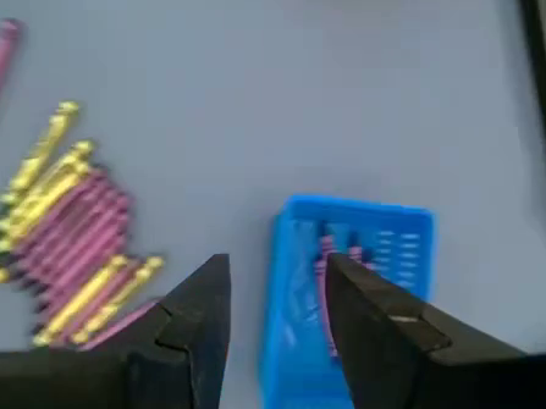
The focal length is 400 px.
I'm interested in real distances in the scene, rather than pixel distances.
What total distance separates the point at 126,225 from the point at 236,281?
3.56 inches

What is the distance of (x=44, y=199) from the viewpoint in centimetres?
25.0

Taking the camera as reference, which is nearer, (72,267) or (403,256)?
(72,267)

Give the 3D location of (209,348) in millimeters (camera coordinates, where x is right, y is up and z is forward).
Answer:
(-11, -25, 67)

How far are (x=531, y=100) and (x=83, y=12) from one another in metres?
0.388

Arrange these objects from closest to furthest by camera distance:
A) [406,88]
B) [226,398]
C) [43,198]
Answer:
[43,198]
[226,398]
[406,88]

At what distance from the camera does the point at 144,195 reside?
277mm

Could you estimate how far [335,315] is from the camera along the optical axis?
3.99 inches

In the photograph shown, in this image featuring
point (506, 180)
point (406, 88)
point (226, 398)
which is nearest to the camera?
point (226, 398)

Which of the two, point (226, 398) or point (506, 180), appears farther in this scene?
point (506, 180)

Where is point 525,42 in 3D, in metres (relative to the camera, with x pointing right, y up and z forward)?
(0.230, 0.148, 0.378)

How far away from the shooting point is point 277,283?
256 millimetres

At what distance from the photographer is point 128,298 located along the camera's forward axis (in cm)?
27.2

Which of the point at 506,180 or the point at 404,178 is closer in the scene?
the point at 404,178

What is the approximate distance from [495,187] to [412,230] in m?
0.126

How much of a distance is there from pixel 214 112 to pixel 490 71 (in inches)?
9.98

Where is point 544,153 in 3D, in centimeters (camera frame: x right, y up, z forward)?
(25.1, 4.8, 38.6)

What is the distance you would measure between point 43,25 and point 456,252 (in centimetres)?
36.8

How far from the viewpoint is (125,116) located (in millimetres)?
272

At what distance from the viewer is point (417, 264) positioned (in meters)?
0.292

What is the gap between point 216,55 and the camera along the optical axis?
29.2 centimetres

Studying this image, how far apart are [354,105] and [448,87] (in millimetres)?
93

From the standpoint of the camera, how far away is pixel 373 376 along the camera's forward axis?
0.264ft
